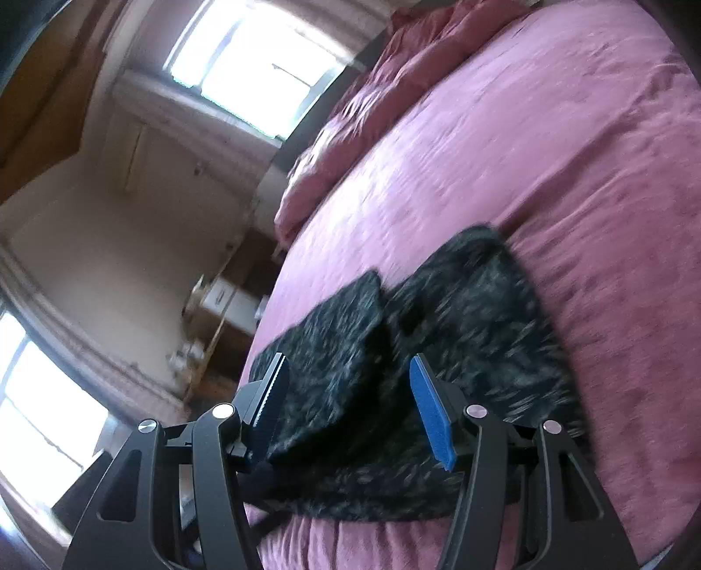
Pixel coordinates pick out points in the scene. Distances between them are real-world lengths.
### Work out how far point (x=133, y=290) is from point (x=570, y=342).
2265 mm

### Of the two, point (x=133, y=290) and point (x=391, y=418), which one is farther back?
point (x=133, y=290)

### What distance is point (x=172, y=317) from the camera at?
1684 mm

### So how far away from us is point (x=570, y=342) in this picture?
109 mm

